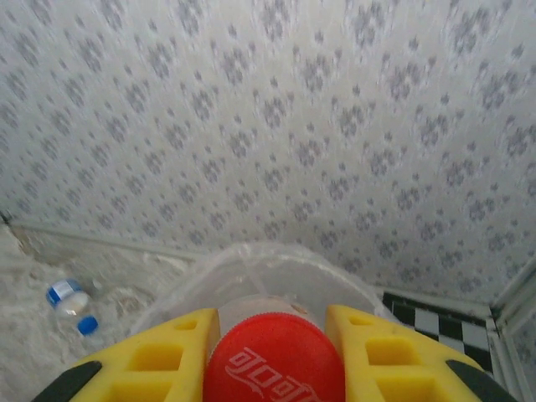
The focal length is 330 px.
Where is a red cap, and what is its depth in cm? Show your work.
Position in the image: (276, 358)
Edges: (211, 357), (338, 357)
Size in pixels = 338 − 211 = 127 px
Actual size ≈ 2.8 cm
Depth = focal length × actual size / size in pixels = 330 × 2.8 / 127 = 7.3 cm
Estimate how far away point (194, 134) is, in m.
0.56
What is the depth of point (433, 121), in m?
0.46
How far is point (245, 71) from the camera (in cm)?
46.7
